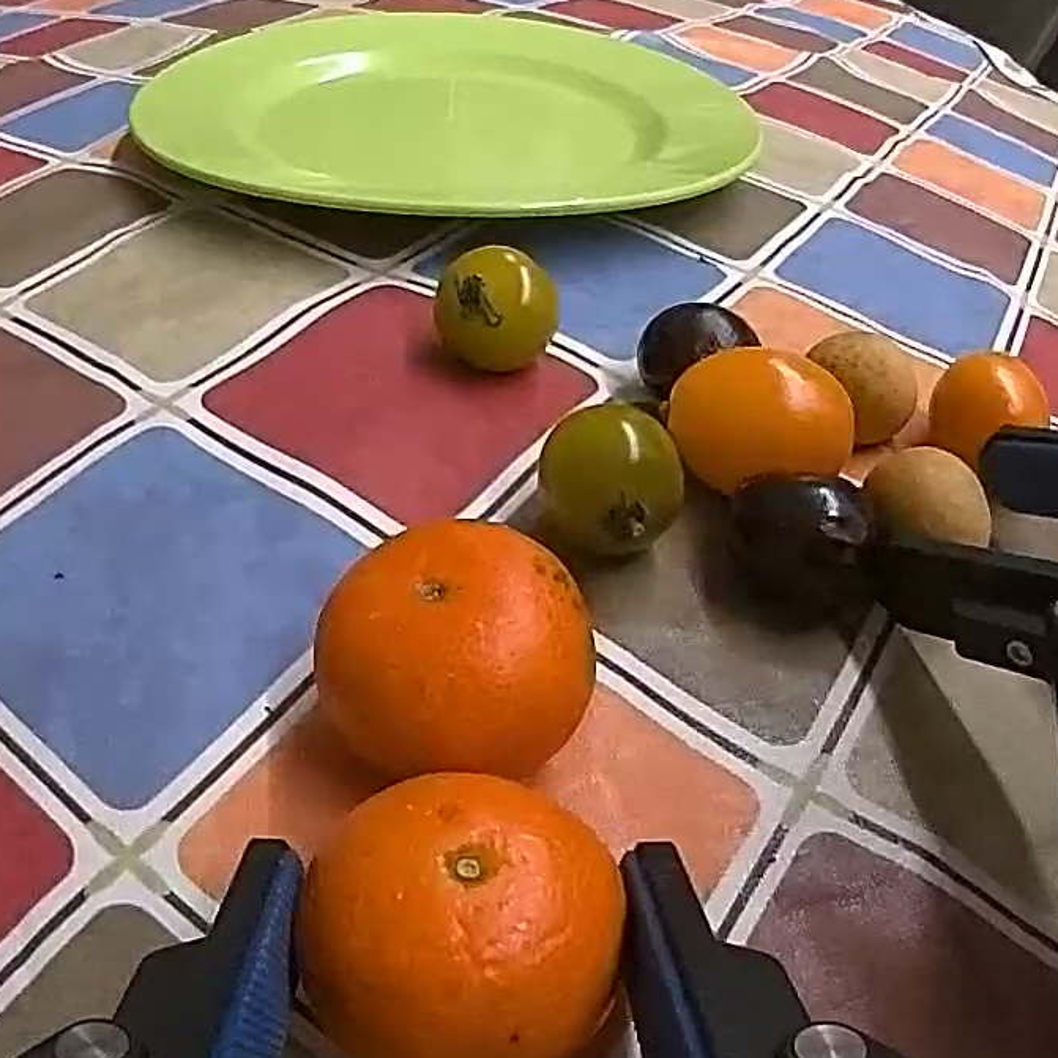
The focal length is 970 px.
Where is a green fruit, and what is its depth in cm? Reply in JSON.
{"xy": [614, 484], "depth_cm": 16.7}
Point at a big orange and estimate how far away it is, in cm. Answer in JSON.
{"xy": [456, 926], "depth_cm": 9.6}
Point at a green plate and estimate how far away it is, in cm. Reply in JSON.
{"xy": [448, 114], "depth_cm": 32.5}
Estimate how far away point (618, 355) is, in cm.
22.9
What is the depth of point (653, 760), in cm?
15.3
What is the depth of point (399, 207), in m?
0.235
